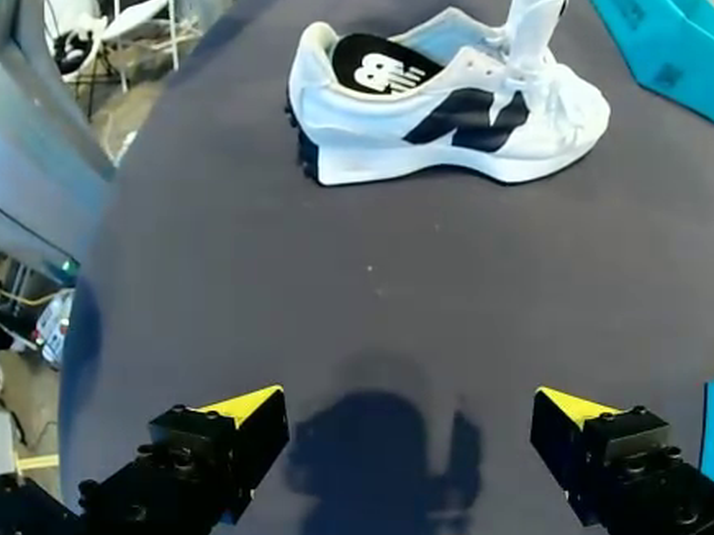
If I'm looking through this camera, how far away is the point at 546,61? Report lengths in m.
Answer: 0.184 m
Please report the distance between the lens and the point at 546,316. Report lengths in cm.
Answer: 23.0 cm
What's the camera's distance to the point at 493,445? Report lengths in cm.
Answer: 20.4 cm
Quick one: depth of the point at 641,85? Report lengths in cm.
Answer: 31.3 cm
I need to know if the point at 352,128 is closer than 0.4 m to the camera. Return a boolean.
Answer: true
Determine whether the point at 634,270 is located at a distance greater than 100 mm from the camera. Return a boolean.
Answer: true
